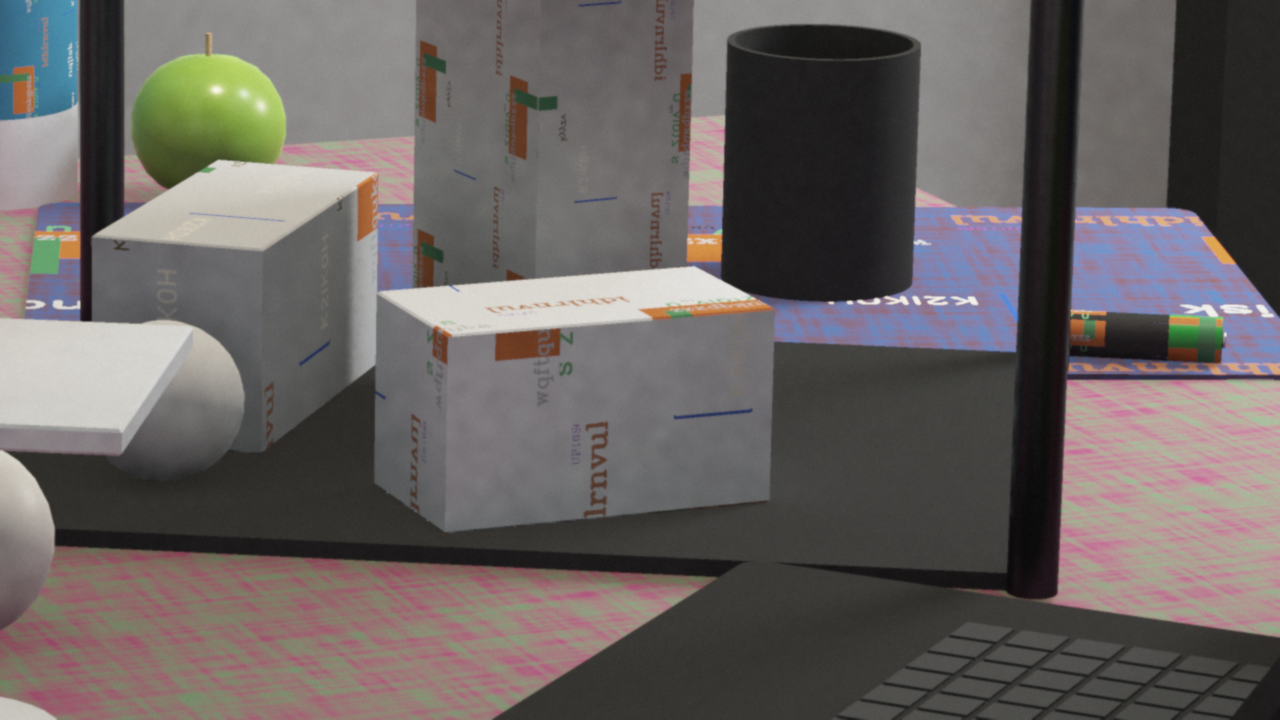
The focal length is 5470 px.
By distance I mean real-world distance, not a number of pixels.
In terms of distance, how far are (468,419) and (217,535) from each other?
9.4cm

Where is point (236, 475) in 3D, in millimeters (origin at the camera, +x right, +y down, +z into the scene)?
(-143, 41, 1941)

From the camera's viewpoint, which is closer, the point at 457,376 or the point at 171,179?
the point at 457,376

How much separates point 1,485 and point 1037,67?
0.364 m

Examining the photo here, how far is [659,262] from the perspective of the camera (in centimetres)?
200.9

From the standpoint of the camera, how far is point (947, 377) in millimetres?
2101

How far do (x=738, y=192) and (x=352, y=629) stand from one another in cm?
50.3

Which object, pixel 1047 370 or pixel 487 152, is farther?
pixel 487 152

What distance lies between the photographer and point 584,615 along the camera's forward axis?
1.814m

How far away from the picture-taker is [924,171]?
506.1cm

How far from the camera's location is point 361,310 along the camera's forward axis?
207.3cm

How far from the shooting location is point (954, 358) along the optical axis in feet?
6.988

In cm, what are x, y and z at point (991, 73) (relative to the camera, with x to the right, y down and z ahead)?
(32.2, -26.3, 501.7)

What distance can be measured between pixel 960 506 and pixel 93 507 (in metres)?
0.303

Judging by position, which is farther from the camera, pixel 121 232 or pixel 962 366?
pixel 962 366

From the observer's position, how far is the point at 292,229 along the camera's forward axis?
1.983 metres

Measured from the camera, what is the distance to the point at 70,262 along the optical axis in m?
2.280
